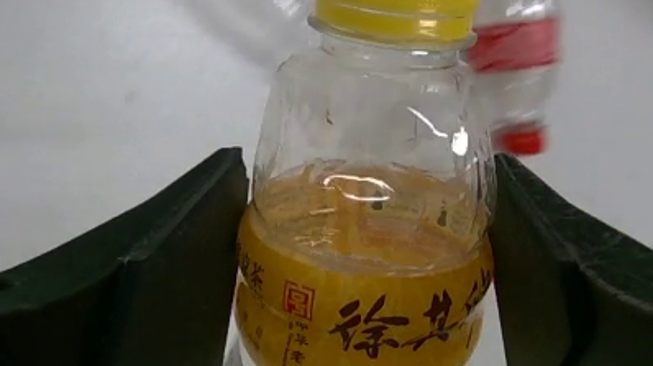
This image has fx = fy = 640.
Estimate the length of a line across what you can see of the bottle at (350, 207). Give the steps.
True size ≈ 4.6 cm
Edges: (253, 200), (490, 219)
Size in the image = sqrt((490 - 253)^2 + (219 - 200)^2) = 238 px
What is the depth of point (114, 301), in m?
0.078
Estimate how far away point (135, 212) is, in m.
0.106
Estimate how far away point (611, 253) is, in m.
0.085
